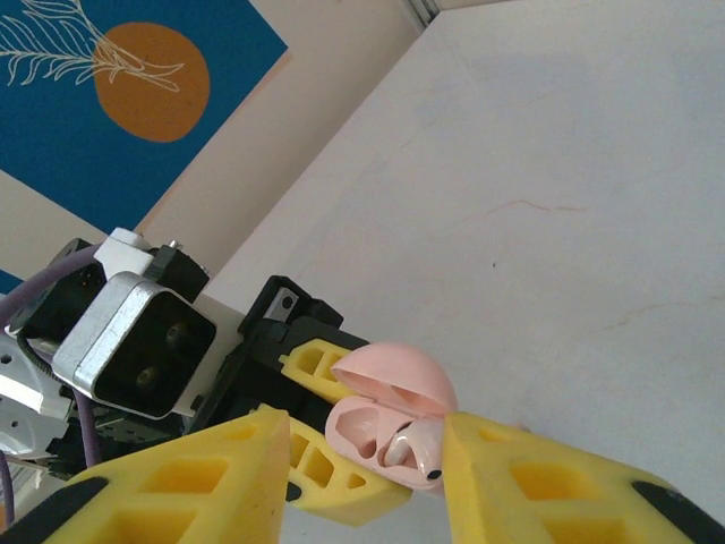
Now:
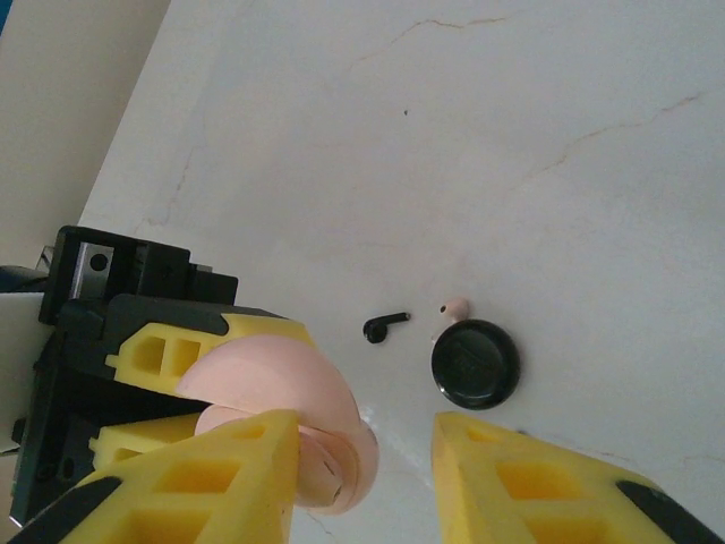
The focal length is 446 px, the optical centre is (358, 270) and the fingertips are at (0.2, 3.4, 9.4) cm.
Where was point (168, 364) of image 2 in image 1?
[321, 369]
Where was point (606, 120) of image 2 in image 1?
[664, 297]
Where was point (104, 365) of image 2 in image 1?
[277, 361]
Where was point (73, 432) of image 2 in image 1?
[237, 406]
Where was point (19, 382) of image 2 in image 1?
[213, 366]
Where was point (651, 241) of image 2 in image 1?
[700, 402]
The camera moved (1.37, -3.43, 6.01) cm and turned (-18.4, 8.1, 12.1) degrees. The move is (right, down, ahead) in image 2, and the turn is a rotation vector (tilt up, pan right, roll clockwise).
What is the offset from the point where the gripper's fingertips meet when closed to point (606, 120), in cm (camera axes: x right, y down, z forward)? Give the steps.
In image 1: (664, 297)
Lens distortion: small
Corrected for the turn = (664, 297) rotated by (18.4, -8.1, -12.1) degrees = (576, 98)
Disparity in x = 576 - 606 = -30 px
Pixels from centre = 576 - 358 = 218 px
Depth = (focal length · move right - pixels from centre · move ahead) / disparity = (446 · 1.37 - 218 · 6.01) / (-30) = (611.02 - 1310.18) / (-30) = -699.16 / (-30) = 23.3 cm
Right of the camera ≈ 13.1 cm
Down from the camera ≈ -7.9 cm
Offset = (right, down, depth) - fingertips = (13.1, -7.9, 23.3) - (0.2, 3.4, 9.4) = (12.9, -11.3, 13.9) cm
Is that point where the fingertips would close? no
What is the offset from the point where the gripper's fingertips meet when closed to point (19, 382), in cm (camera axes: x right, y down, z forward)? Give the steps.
In image 1: (213, 366)
Lens distortion: small
Corrected for the turn = (213, 366) rotated by (18.4, -8.1, -12.1) degrees = (154, 259)
Disparity in x = 154 - 19 = 135 px
Pixels from centre = 154 - 358 = -204 px
Depth = (focal length · move right - pixels from centre · move ahead) / disparity = (446 · 1.37 - (-204) · 6.01) / 135 = (611.02 - (-1226.04)) / 135 = 1837.06 / 135 = 13.6 cm
Right of the camera ≈ -10.5 cm
Down from the camera ≈ 3.5 cm
Offset = (right, down, depth) - fingertips = (-10.5, 3.5, 13.6) - (0.2, 3.4, 9.4) = (-10.7, 0.1, 4.2) cm
Is that point where the fingertips would close? no
